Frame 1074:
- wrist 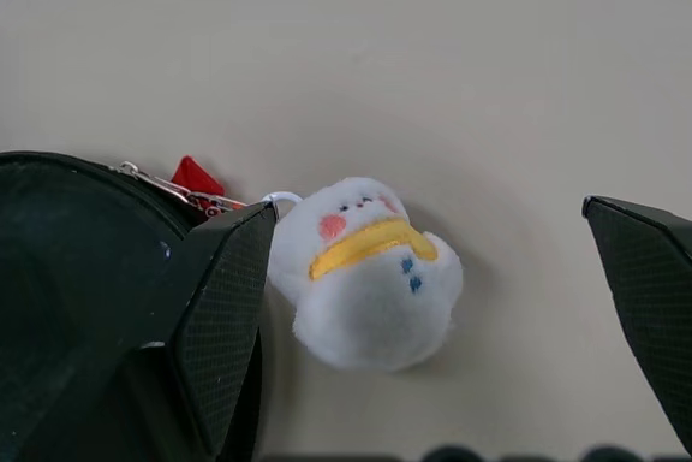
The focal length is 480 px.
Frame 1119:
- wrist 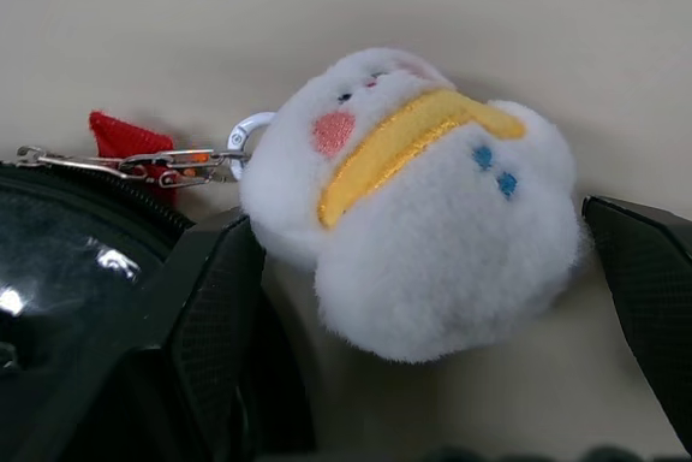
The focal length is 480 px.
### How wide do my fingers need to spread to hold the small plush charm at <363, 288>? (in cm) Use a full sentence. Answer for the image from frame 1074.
The physical width of the small plush charm at <363, 288> comes out to 6.3cm.

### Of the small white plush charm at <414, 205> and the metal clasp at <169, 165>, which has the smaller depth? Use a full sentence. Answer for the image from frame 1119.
In the comparison between the small white plush charm at <414, 205> and the metal clasp at <169, 165>, the closer to the camera is the small white plush charm.

